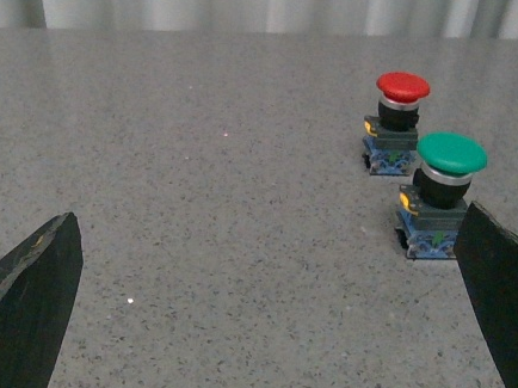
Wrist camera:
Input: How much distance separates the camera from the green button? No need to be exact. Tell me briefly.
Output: The range from the camera to the green button is 27 centimeters.
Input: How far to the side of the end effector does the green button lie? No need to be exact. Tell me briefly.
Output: Measured left/right from the fingertips, the green button sits 13 centimeters to the right.
